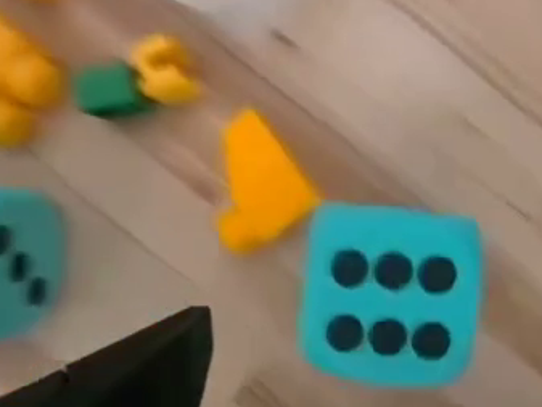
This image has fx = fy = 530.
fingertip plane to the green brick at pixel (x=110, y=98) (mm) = 194
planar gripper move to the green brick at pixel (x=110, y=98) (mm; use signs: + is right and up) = [-138, 28]
